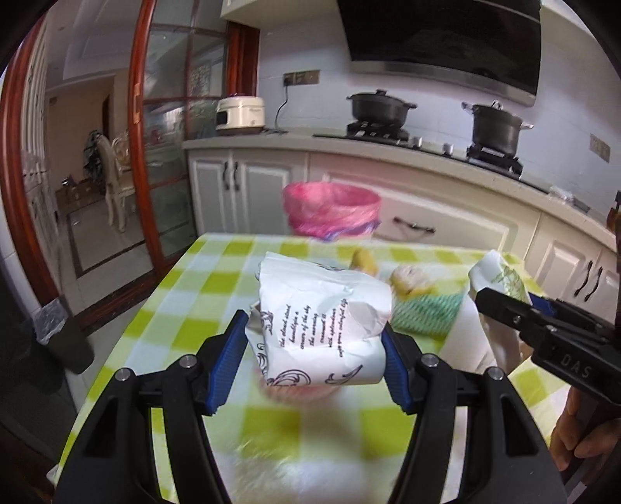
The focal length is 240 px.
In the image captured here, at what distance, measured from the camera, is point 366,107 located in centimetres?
74.2

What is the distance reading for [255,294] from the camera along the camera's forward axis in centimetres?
35.3

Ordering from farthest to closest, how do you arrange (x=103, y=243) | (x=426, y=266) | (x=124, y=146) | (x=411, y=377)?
(x=124, y=146), (x=103, y=243), (x=426, y=266), (x=411, y=377)

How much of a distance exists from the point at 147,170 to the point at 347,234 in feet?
3.84

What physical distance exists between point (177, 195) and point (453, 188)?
144.1 cm

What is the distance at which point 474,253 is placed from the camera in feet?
1.63

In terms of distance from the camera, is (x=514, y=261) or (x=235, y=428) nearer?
(x=235, y=428)

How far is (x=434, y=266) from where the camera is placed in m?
0.44

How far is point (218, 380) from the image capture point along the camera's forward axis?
69 mm

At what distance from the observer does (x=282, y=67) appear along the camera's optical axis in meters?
1.16

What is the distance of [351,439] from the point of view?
17.2 cm

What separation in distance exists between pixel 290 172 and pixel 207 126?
0.96 meters

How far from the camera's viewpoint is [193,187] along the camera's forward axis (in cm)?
116.9

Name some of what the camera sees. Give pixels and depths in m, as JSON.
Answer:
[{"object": "black-printed cup", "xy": [322, 326], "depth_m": 0.089}]

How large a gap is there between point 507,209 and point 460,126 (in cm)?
65.0

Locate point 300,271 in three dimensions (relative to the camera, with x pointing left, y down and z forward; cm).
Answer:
(0.4, 0.7, 10.6)

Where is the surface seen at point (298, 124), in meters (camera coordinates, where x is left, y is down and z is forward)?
(0.068, -0.798, 1.302)

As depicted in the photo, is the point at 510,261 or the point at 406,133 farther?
the point at 406,133
